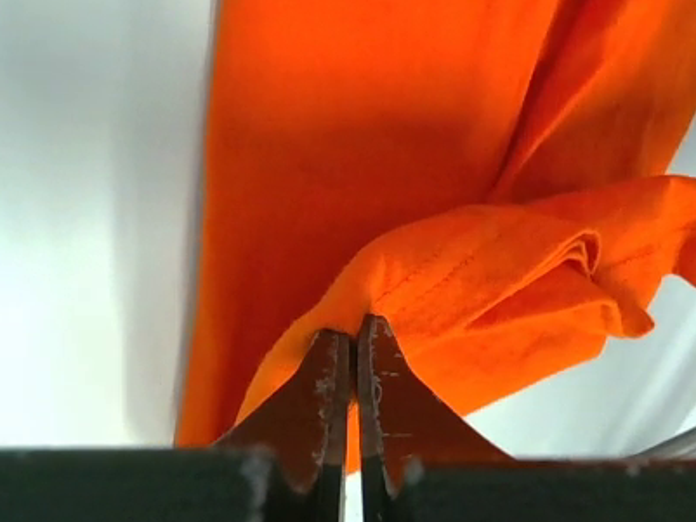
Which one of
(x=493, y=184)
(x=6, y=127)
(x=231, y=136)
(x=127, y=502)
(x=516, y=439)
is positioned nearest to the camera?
(x=127, y=502)

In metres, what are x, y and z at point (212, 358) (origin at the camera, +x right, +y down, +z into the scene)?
(-0.041, 0.029, 0.206)

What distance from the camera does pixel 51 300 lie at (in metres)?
0.18

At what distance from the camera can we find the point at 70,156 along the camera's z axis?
156 millimetres

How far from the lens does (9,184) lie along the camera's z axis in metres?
0.15

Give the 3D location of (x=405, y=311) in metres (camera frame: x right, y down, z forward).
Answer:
(0.014, 0.012, 0.167)

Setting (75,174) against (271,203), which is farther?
(271,203)

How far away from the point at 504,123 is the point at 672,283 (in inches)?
9.24

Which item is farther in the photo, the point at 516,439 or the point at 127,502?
the point at 516,439

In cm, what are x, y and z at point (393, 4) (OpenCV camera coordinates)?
(1.1, -6.4, 16.7)

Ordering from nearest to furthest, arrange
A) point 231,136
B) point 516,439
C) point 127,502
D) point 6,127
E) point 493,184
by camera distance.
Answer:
point 127,502 < point 6,127 < point 231,136 < point 493,184 < point 516,439

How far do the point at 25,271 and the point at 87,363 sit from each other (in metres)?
0.04

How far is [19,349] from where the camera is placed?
0.594 feet

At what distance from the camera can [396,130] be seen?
191mm

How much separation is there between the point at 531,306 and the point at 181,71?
121 mm

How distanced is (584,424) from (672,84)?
10.44 inches

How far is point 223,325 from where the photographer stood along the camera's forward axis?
0.658 feet

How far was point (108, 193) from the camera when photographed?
16.7 cm

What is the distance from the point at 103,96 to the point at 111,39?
0.52 inches

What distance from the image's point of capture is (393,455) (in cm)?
7.6

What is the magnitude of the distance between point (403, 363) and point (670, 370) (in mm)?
426

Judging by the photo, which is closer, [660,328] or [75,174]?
[75,174]

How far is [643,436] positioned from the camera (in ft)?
1.76
